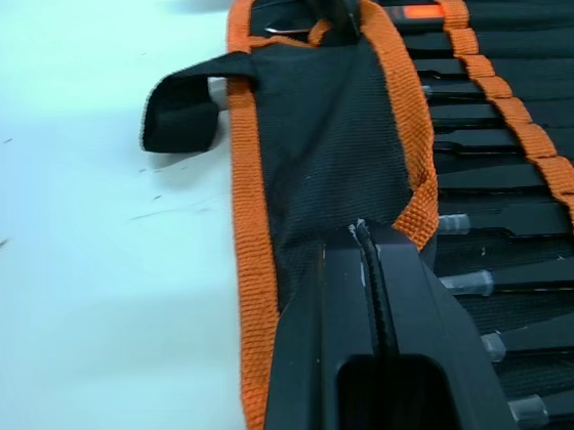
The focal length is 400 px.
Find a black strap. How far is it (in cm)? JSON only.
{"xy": [186, 103], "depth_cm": 13.0}
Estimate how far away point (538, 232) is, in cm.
11.2
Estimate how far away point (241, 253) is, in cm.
10.4
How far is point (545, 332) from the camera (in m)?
0.096
